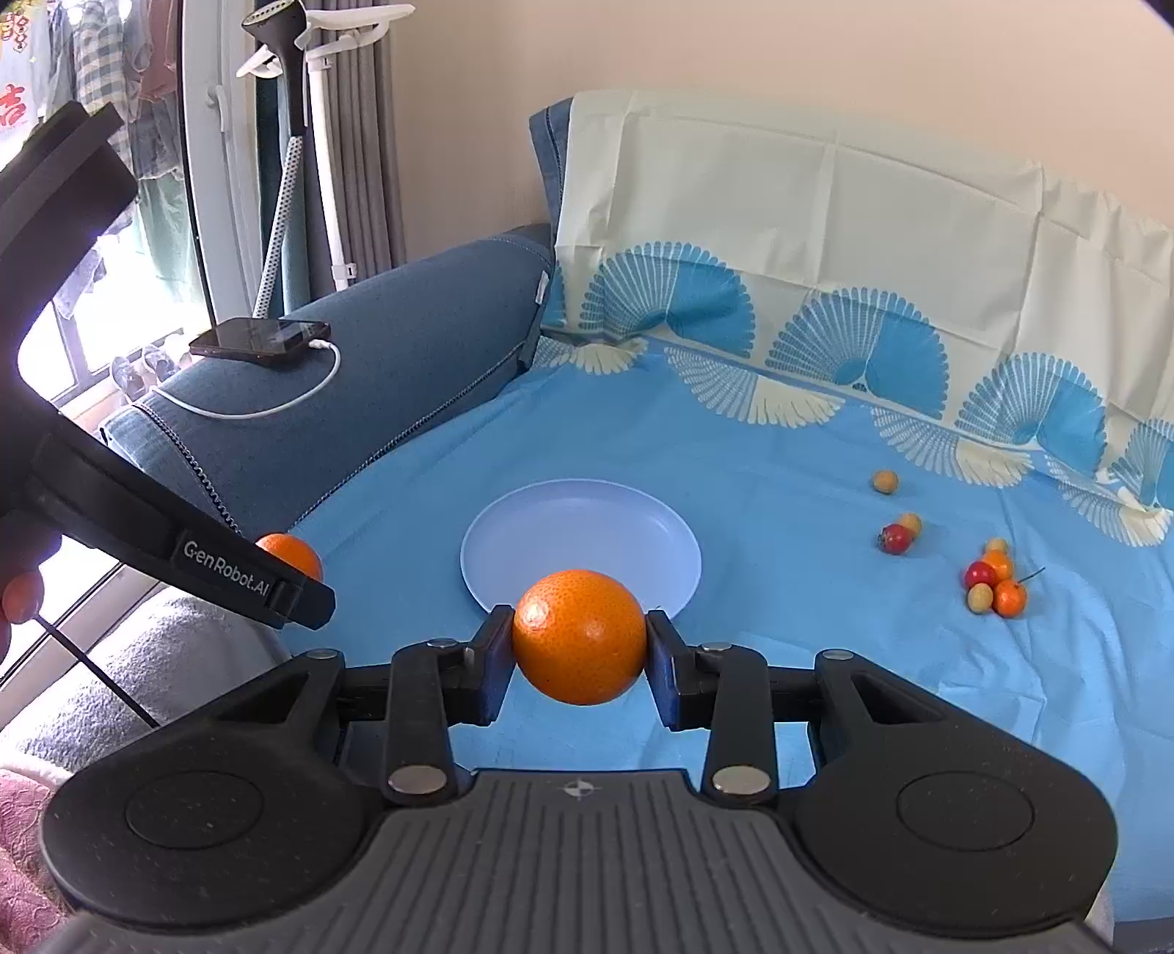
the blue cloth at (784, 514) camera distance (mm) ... 526
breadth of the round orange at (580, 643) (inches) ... 1.2
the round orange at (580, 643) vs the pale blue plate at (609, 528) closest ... round orange
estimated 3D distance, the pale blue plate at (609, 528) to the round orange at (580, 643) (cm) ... 37.9
